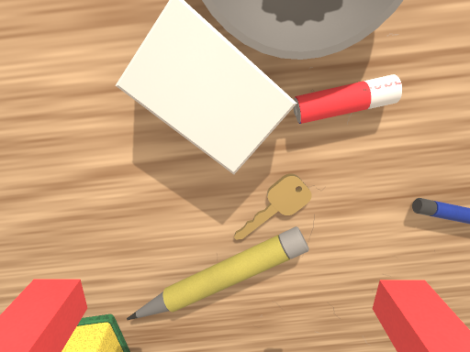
Do you know how far the fingertips are from the key? -> About 8.7 cm.
Point [323, 1]: lateral and vertical shift needed to align the TCP? -> Right 4.2 cm / up 9.4 cm.
Would a move to the left bring the gripper in line with the block located at [204, 87]? Return a boolean. -> True
Are my fingertips within 6 cm of the battery? Return a boolean. -> False
From the camera, how far is the marker located at [227, 273]? -> About 17.3 cm.
